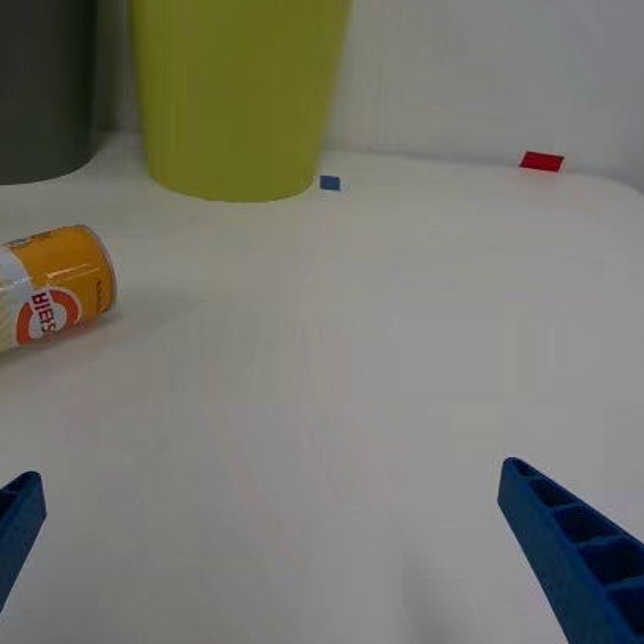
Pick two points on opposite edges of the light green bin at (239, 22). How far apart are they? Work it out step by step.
Actual size ≈ 16.4 cm
Edges: (132, 31), (341, 47)
Apparent size = √((341 - 132)² + (47 - 31)²) = 210 px
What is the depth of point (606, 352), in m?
0.374
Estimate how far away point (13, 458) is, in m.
0.262
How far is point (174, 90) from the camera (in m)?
0.479
